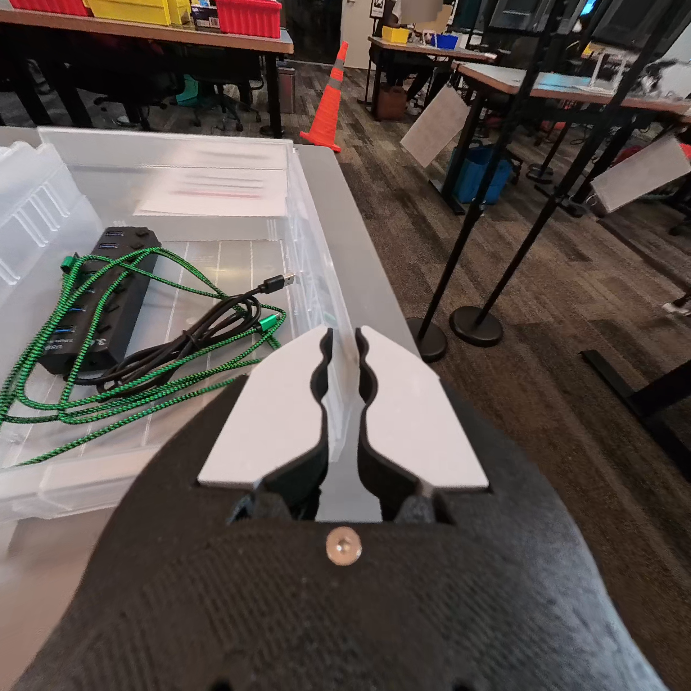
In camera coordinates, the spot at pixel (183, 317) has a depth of 25.9 cm.
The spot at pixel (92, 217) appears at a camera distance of 28.5 cm.
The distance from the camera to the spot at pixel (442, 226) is 200.2 cm.
